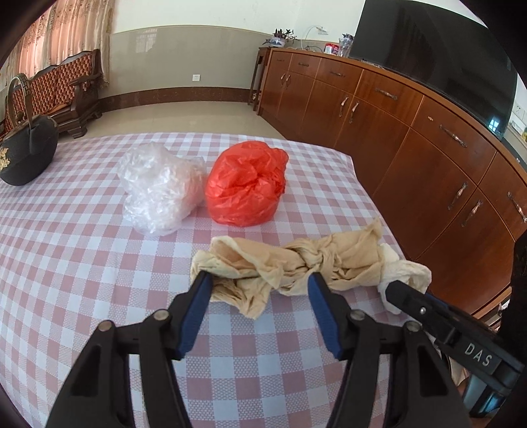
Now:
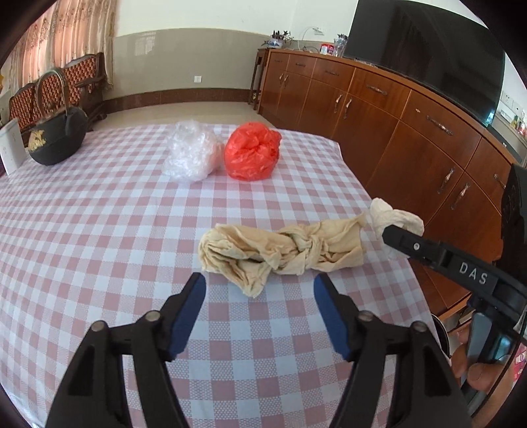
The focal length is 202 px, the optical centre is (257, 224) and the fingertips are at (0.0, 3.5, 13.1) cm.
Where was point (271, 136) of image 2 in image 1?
[275, 161]
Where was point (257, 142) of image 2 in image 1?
[255, 174]
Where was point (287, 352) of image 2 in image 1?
out of view
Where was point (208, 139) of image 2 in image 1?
[175, 176]
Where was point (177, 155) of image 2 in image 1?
[134, 199]
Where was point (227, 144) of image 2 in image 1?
[209, 179]
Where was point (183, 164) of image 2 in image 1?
[144, 213]
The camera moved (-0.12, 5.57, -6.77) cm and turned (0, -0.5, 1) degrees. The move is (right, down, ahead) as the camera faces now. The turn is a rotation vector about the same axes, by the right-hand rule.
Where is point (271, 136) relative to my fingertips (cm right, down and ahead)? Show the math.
In image 1: (275, 161)
Lens distortion: too large to triangulate
Depth by eye ~ 22.9 cm
Right of the camera ~ 1.7 cm
Down from the camera ~ -10.8 cm
From the fingertips = (right, down, depth) - fingertips = (1.7, -10.8, 22.9) - (0.0, 3.5, 13.1) = (1.7, -14.3, 9.8) cm
Is that point where the fingertips would close? no
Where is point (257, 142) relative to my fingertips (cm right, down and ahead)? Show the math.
In image 1: (255, 174)
Lens distortion: too large to triangulate
Depth by eye ~ 21.3 cm
Right of the camera ~ 0.0 cm
Down from the camera ~ -9.2 cm
From the fingertips = (right, down, depth) - fingertips = (0.0, -9.2, 21.3) - (0.0, 3.5, 13.1) = (0.0, -12.7, 8.2) cm
Is that point where the fingertips would close? no
